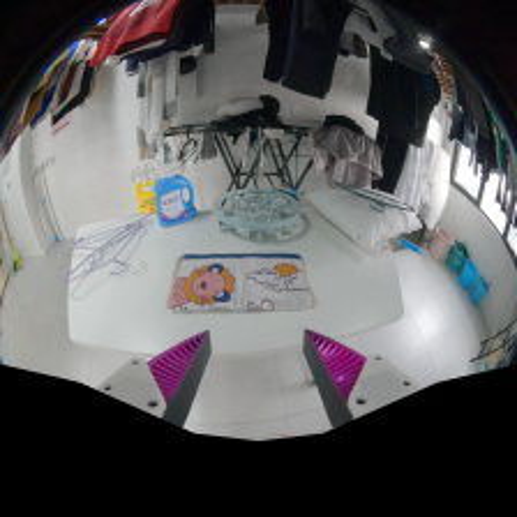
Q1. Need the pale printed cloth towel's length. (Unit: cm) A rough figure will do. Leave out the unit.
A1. 35

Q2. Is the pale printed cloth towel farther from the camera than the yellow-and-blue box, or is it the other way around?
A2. yellow-and-blue box

